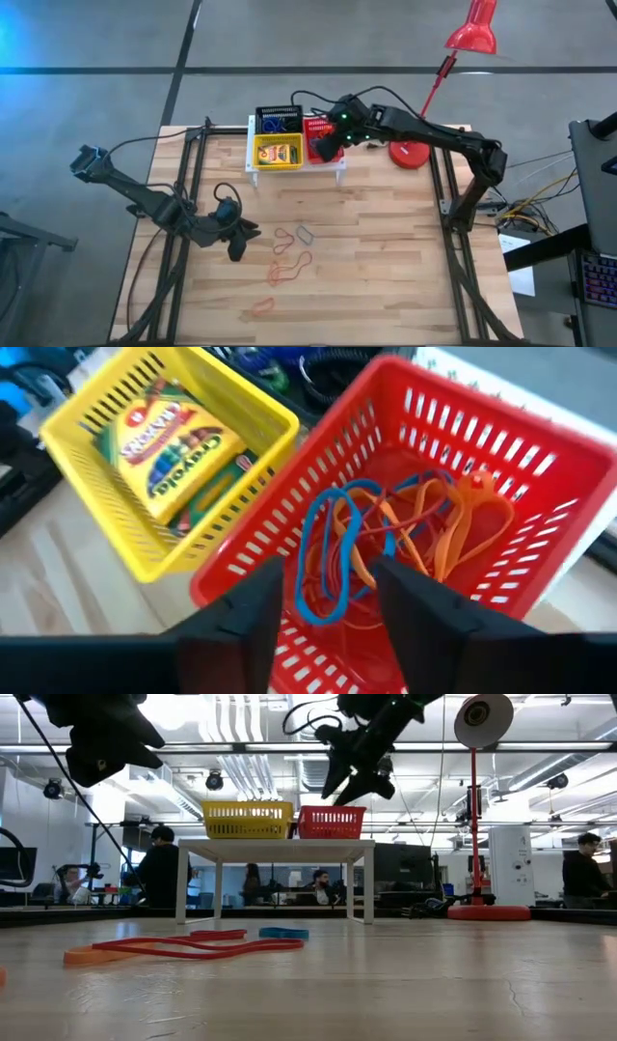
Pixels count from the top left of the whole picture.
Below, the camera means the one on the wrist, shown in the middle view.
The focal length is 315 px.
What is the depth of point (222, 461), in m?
0.192
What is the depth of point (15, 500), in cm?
45.9
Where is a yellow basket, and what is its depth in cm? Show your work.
Location: (256, 405)
Edges: (95, 519), (243, 378)
Apparent size = sqrt((243 - 95)^2 + (519 - 378)^2) = 204 px
Real size ≈ 11.3 cm
Distance from the camera = focal length * real size / apparent size = 315 * 11.3 / 204 = 17.4 cm
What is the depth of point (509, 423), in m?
0.136
